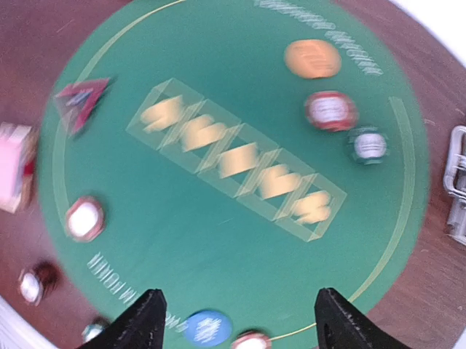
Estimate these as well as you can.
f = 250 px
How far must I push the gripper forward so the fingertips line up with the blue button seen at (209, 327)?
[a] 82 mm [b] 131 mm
a
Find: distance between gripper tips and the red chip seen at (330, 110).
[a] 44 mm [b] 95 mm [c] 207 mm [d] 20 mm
c
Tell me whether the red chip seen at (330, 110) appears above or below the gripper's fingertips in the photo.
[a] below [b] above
b
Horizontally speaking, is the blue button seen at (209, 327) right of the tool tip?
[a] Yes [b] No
b
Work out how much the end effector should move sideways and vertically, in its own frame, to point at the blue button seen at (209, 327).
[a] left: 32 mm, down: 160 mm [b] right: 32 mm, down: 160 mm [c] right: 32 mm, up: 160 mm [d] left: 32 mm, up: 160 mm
a
